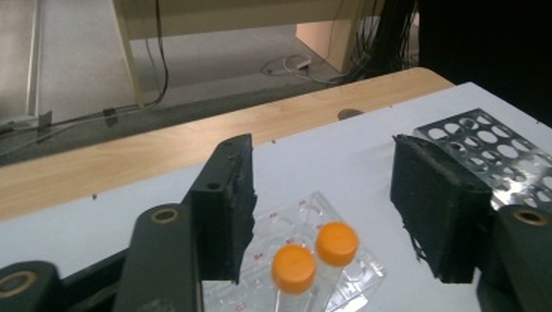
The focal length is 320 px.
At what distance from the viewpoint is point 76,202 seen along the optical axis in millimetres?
316

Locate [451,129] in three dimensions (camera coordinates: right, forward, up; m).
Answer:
(0.178, 0.320, 0.027)

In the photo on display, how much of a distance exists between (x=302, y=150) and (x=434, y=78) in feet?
1.181

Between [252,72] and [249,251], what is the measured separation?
1774 mm

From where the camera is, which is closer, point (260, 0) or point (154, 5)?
point (154, 5)

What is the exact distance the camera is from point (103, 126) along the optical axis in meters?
1.463

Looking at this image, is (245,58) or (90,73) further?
(245,58)

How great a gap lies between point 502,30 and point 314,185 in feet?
3.529

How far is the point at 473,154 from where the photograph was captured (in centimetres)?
29.3

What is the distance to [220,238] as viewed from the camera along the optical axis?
77mm

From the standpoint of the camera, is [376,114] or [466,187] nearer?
[466,187]

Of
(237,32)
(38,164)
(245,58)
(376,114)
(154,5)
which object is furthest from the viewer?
(237,32)

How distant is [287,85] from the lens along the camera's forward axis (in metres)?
1.802

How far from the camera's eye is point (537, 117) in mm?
1001

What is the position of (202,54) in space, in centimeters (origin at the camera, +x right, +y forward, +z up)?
(-45.5, 202.4, 62.8)

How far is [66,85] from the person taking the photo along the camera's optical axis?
5.532ft

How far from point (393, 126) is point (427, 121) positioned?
0.190 ft

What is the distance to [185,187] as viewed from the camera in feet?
1.113

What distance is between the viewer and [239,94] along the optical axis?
170.6cm

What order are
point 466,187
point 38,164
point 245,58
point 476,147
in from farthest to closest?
point 245,58 → point 38,164 → point 476,147 → point 466,187

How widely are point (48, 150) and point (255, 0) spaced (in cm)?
106.6

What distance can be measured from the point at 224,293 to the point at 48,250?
0.184 m

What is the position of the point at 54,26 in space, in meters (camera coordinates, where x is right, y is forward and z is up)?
(-1.467, 2.201, 0.862)
